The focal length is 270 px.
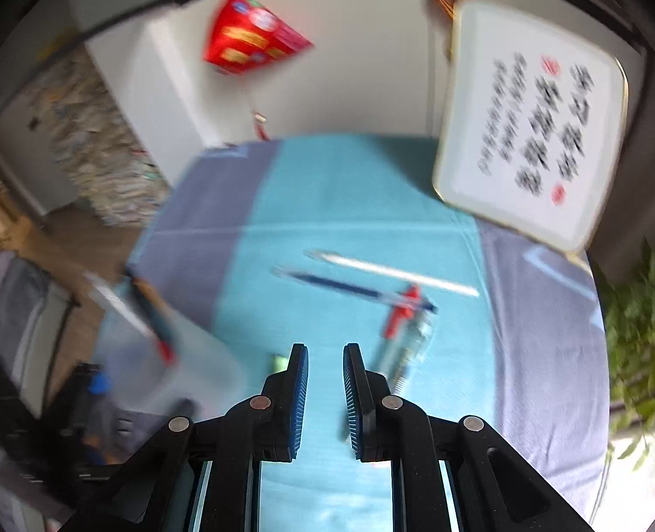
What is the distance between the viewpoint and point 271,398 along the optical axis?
0.084m

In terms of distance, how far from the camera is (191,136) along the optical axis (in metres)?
0.572

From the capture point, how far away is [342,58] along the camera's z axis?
415 mm

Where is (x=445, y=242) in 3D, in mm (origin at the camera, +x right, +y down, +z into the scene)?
(115, -24, 243)

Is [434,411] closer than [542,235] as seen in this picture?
Yes

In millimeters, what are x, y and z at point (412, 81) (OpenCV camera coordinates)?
(171, -376, 431)

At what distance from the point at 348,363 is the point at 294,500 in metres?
0.147

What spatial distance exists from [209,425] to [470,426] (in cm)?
8.1

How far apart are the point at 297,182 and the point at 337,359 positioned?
0.220 metres

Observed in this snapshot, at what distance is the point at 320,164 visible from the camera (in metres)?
0.338

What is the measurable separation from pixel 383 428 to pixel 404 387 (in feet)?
0.424

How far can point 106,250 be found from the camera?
1.160 meters

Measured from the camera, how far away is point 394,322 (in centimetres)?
21.2

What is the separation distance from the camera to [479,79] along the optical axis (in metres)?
0.181

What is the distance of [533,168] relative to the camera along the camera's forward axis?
0.640ft

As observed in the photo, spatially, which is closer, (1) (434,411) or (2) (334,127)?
(1) (434,411)

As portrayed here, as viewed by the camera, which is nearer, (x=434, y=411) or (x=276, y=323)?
(x=434, y=411)
